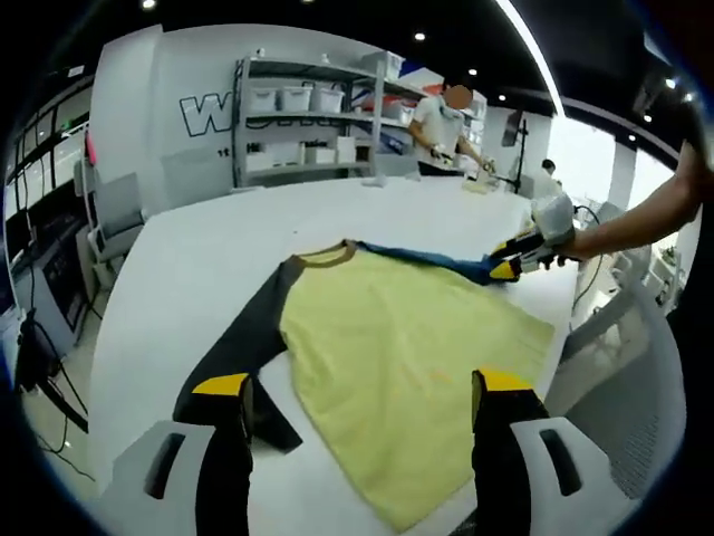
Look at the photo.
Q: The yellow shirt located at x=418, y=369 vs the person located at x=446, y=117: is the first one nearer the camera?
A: yes
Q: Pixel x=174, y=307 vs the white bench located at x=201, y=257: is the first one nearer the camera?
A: yes
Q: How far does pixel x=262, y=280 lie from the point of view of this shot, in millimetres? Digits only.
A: 381
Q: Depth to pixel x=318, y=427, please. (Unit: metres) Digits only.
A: 0.182
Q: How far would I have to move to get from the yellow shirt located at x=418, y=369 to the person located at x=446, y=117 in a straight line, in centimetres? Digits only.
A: 190.3
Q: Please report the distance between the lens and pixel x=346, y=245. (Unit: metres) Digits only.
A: 0.499
